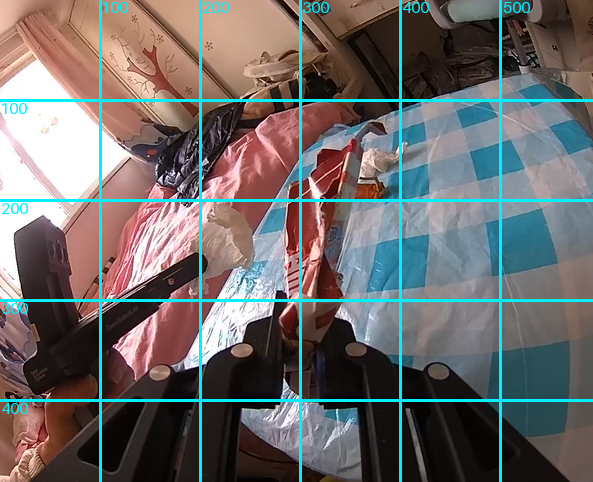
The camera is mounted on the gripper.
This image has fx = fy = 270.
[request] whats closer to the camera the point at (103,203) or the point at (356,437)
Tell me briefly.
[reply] Closer: the point at (356,437)
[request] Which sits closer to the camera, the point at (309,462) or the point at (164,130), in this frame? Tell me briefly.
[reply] The point at (309,462) is nearer.
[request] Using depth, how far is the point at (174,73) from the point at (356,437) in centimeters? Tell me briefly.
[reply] Close to 173.9 centimeters.
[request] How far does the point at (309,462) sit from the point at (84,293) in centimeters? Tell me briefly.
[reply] They're about 156.9 centimeters apart.
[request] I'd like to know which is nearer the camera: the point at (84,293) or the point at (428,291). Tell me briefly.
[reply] the point at (428,291)
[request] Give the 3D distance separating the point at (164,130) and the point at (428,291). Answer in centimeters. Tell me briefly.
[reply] ~168.6 centimeters
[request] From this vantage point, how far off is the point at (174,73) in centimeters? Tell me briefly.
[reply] Close to 122.5 centimeters.
